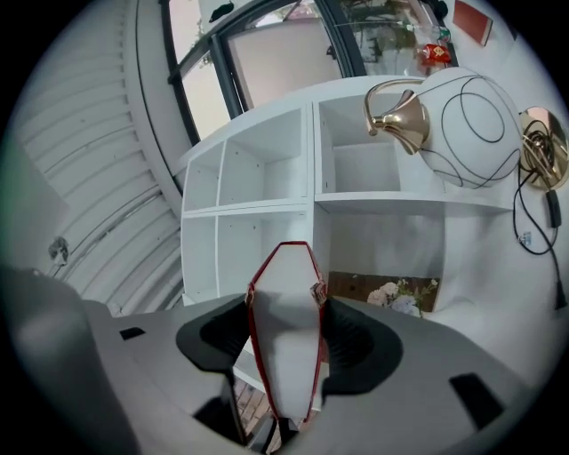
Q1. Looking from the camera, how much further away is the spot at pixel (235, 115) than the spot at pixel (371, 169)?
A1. Estimated 371 millimetres.

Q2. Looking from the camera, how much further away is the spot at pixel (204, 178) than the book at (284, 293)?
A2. Estimated 591 millimetres.

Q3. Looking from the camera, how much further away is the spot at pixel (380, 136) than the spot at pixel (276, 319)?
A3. Estimated 299 millimetres.

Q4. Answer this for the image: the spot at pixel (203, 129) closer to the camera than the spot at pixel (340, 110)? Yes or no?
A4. no

